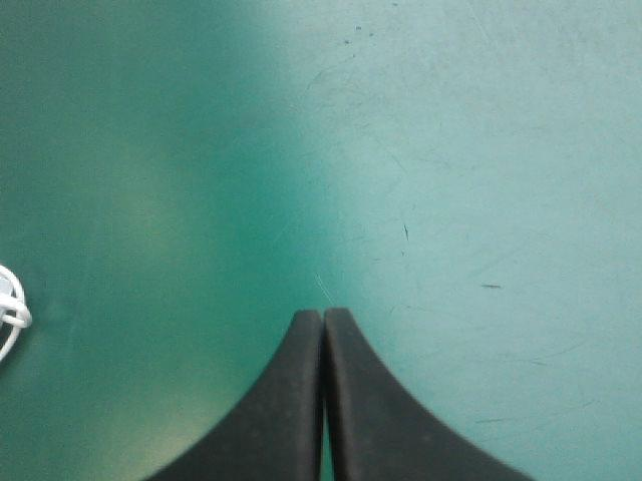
Query: What's the distance from my viewpoint to the spot at (x=108, y=456)?
[A] 38.6cm
[B] 16.8cm
[C] 25.5cm
Result: C
Query: Give me the range from the camera to the spot at (x=200, y=313).
[A] 39.9cm
[B] 27.7cm
Result: B
Query: From where this photo was taken, how far away is the spot at (x=334, y=344)?
[A] 21.3cm
[B] 9.7cm
Result: B
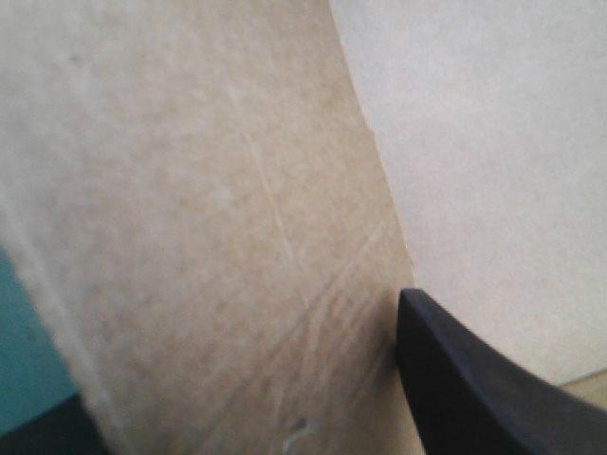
Query: What's the distance from my viewpoint to the spot at (x=389, y=152)?
[A] 30.8cm
[B] 109.4cm
[C] 58.0cm
[D] 16.3cm
Result: D
Query: Give me the range from the camera to the spot at (x=472, y=215).
[A] 16.9cm
[B] 29.4cm
Result: A
Query: From where this photo was taken, how far away is the spot at (x=200, y=213)?
[A] 6.7cm
[B] 13.0cm
Result: A
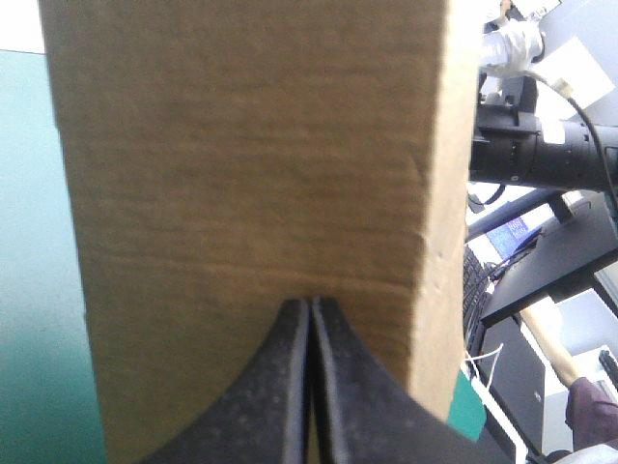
Query: What's the distance from my viewpoint to the spot at (x=23, y=71)?
[A] 114.4cm
[B] 80.5cm
[C] 56.6cm
Result: C
Query: Give me the range from the camera to the spot at (x=346, y=392).
[A] 4.8cm
[B] 7.6cm
Result: B
Query: From where this photo was taken, how far away is the spot at (x=97, y=148)?
[A] 12.4cm
[B] 6.9cm
Result: A
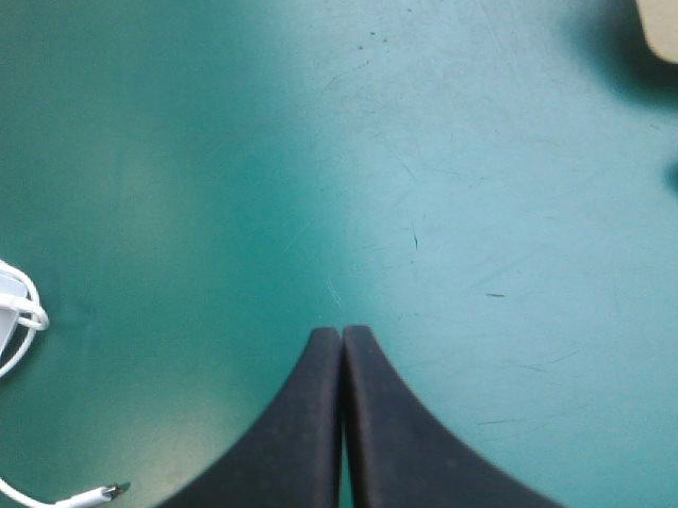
Query: What's the distance from my viewpoint to the spot at (x=21, y=296)?
[A] 18.4cm
[B] 11.0cm
[C] 30.8cm
[D] 51.5cm
Result: C
Query: Give me the range from the camera to the spot at (x=300, y=232).
[A] 50.0cm
[B] 19.6cm
[C] 31.3cm
[D] 12.3cm
Result: C
Query: From where this photo was taken, how far away is the spot at (x=469, y=241)?
[A] 14.1cm
[B] 29.9cm
Result: B
